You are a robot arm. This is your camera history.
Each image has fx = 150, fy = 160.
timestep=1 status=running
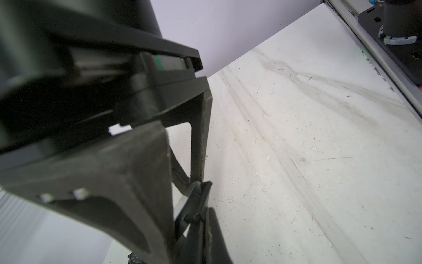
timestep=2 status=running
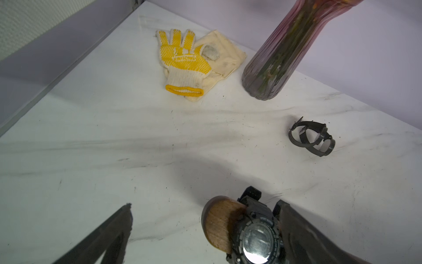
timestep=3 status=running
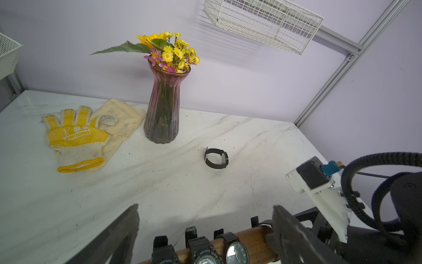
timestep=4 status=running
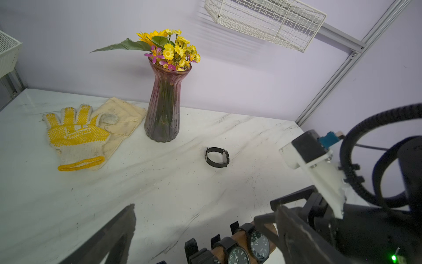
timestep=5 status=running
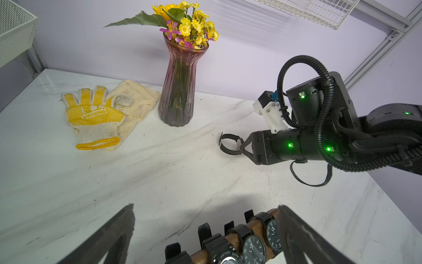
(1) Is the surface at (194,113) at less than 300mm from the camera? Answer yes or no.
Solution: No
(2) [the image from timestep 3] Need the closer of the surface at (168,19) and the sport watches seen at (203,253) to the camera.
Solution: sport watches seen at (203,253)
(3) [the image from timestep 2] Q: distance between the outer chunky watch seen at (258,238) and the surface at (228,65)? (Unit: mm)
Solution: 352
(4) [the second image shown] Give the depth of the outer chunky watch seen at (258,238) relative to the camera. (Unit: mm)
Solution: 148
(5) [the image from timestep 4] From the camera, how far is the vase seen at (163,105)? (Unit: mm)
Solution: 379
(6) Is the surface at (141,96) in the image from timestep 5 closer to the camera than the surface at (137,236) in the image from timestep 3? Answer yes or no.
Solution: No
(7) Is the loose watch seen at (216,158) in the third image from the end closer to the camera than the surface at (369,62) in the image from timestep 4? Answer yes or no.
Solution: Yes
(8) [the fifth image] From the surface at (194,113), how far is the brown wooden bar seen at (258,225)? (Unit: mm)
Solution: 349
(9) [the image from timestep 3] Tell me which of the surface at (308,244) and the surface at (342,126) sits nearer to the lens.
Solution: surface at (308,244)
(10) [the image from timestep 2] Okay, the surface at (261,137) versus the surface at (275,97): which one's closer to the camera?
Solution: surface at (261,137)
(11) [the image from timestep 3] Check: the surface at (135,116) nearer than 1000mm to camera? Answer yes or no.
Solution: Yes
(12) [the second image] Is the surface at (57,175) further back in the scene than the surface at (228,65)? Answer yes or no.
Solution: No
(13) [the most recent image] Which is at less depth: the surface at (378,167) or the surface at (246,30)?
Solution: surface at (378,167)
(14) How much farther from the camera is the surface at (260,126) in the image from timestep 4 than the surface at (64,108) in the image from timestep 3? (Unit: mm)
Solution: 259
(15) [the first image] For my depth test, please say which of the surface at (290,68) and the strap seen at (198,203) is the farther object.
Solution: surface at (290,68)
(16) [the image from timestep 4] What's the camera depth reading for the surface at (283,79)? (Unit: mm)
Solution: 661
